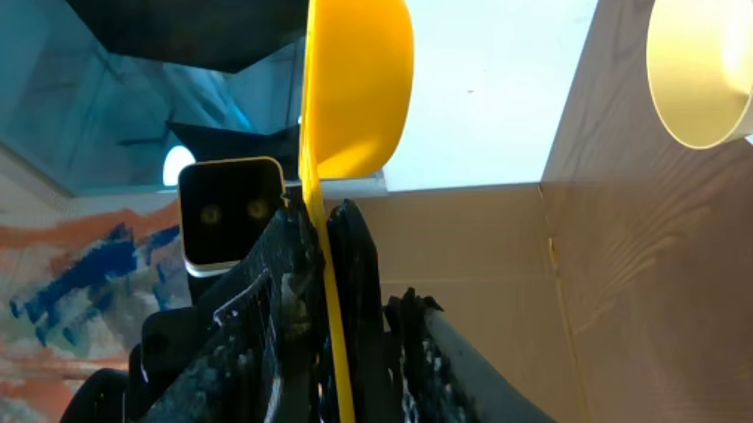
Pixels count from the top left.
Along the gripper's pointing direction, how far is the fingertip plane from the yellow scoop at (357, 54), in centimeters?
4.8 cm.

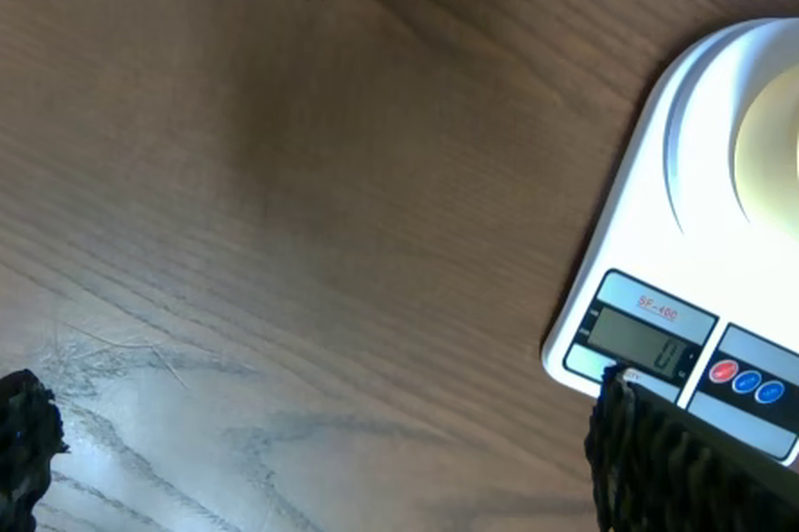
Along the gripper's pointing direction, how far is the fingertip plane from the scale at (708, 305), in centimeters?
16.9 cm.

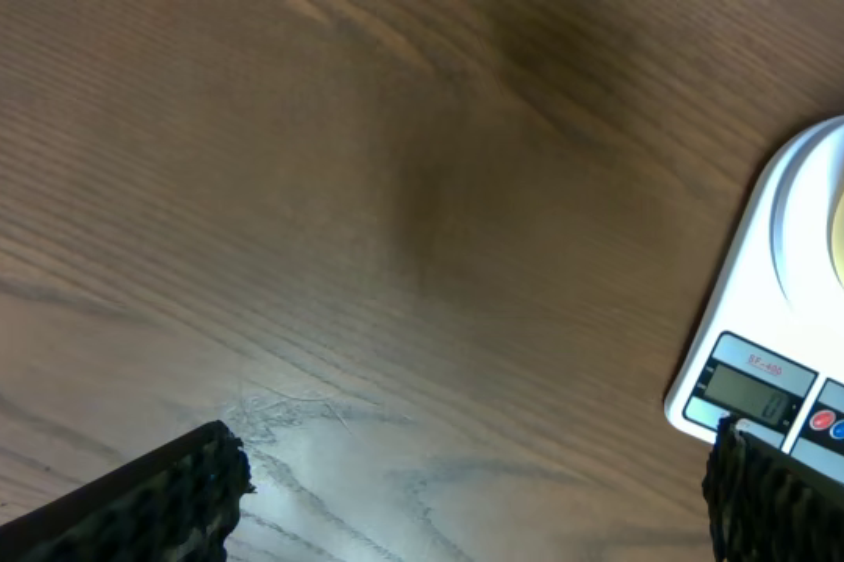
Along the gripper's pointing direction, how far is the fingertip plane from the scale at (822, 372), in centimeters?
16.9 cm.

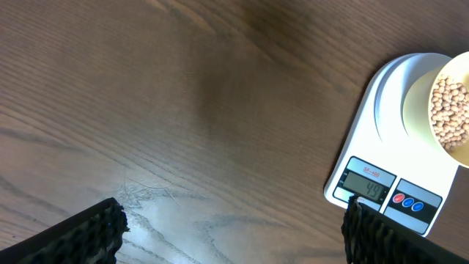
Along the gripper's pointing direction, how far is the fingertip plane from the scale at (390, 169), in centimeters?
16.7 cm.

